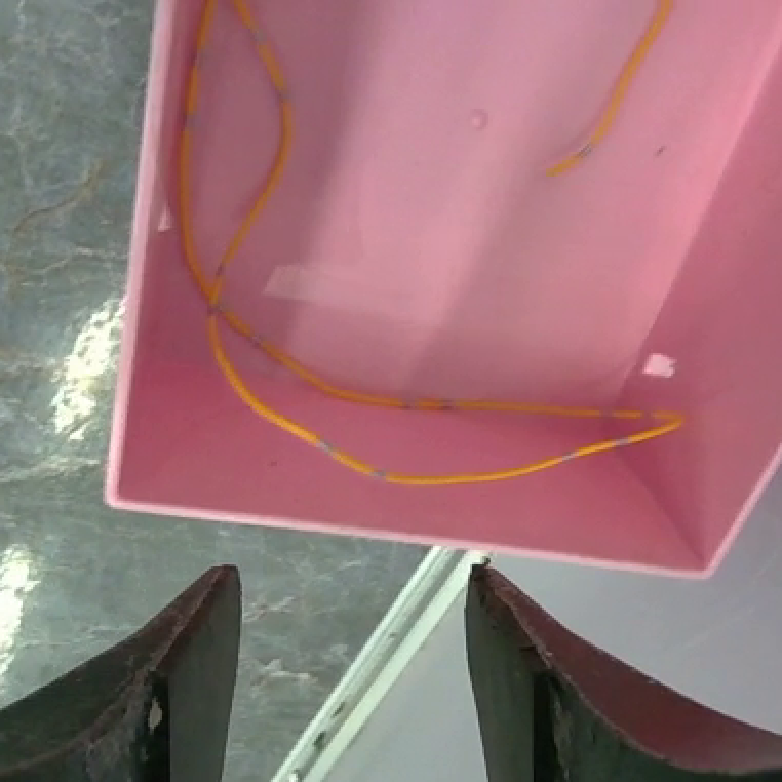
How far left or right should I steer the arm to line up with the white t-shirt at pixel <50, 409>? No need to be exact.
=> Not in the image.
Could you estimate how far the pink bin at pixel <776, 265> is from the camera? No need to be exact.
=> 8 inches.
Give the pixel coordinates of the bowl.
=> Not found.
